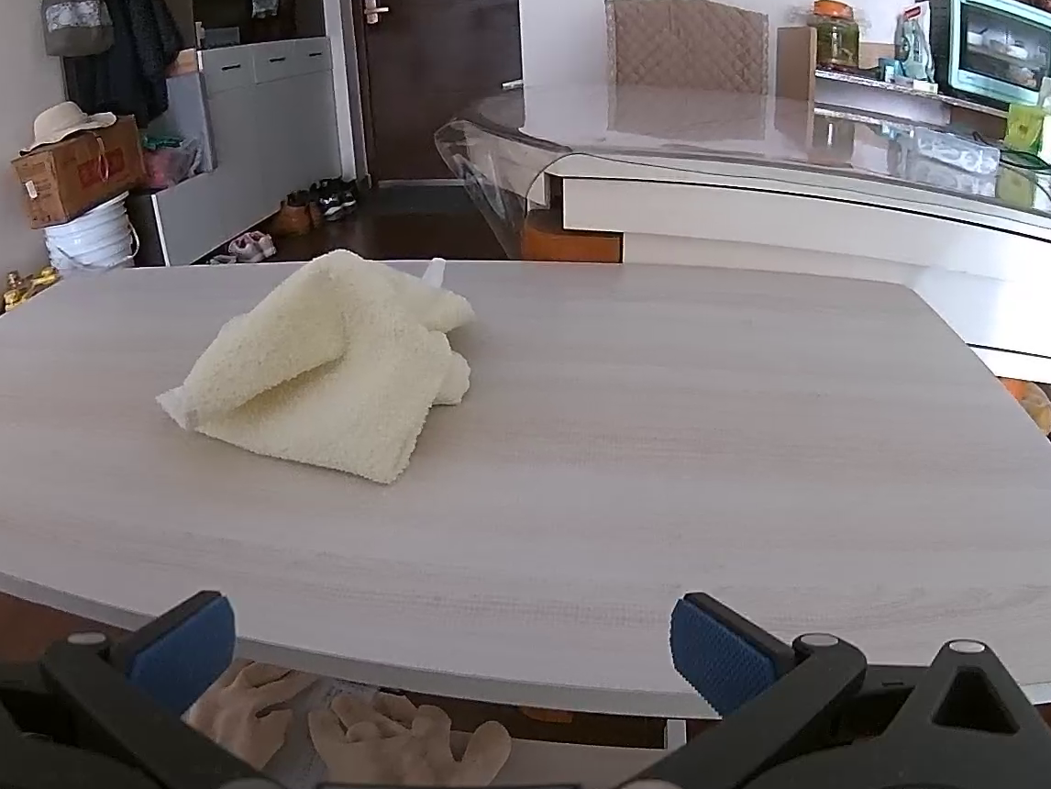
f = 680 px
[request] Is the towel's width under 60 mm? Write 1 for yes and 0 for no.
[reply] 0
[request] What depth does the camera see the towel at?
[reply] 299 mm
